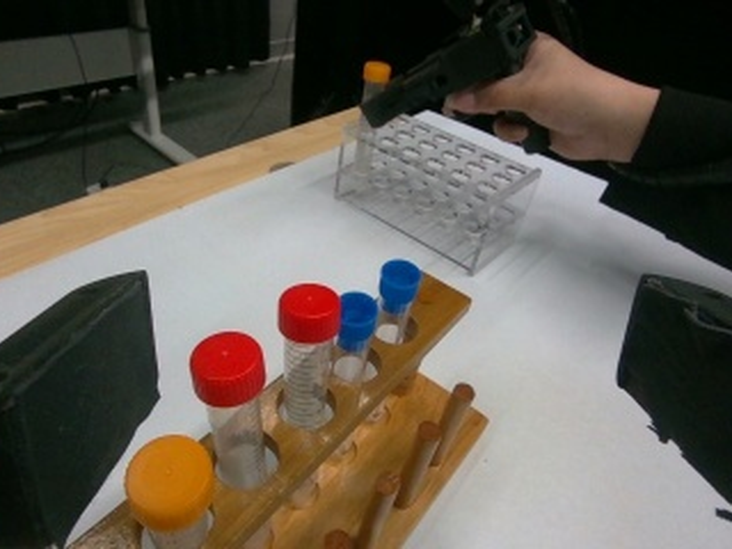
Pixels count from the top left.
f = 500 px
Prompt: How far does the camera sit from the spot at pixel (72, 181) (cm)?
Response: Measured from the camera, the spot at pixel (72, 181) is 153.9 cm away.

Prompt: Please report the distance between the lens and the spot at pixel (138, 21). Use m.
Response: The spot at pixel (138, 21) has a depth from the camera of 1.534 m.

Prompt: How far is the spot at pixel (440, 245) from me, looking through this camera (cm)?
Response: The spot at pixel (440, 245) has a depth from the camera of 42.4 cm.

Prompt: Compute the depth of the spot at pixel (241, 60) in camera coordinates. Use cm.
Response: In camera coordinates, the spot at pixel (241, 60) has a depth of 247.8 cm.

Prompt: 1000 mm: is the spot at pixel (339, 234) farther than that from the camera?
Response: nope

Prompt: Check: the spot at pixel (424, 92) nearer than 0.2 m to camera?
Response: nope

